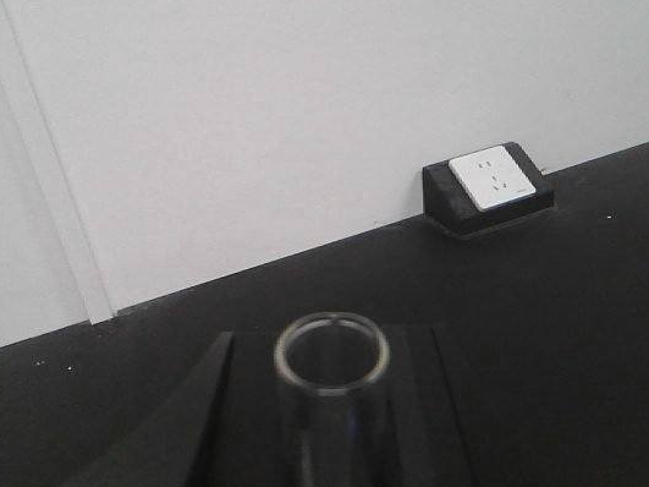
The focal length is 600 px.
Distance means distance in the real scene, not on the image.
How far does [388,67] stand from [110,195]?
35.4cm

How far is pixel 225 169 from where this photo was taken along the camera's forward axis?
2.291 feet

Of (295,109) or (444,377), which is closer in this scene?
(444,377)

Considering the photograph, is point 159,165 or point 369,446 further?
point 159,165

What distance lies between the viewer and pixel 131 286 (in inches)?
27.94

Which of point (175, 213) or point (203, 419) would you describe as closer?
point (203, 419)

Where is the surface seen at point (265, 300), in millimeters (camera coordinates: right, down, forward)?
(-66, 64, 687)

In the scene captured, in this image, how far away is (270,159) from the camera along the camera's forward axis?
0.715 metres

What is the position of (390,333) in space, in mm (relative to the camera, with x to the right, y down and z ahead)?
(13, 17, 115)

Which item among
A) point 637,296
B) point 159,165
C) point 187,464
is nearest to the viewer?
point 187,464

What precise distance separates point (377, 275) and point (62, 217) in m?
0.348

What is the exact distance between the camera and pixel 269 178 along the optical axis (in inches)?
28.47

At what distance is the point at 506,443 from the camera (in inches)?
3.39

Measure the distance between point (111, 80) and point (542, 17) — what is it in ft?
1.776

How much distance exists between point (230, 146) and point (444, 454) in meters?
0.632

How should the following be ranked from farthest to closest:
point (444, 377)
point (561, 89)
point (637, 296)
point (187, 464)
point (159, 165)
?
point (561, 89), point (159, 165), point (637, 296), point (444, 377), point (187, 464)

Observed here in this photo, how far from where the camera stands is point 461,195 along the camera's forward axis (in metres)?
0.770

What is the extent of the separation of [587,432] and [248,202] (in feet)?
1.425

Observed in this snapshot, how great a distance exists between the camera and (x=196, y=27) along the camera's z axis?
626 millimetres

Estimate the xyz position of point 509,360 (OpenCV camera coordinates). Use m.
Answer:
(0.165, 0.104, 0.546)

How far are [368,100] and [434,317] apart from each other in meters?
0.281

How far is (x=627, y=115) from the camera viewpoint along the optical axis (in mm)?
905

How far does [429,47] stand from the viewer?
73.7 cm
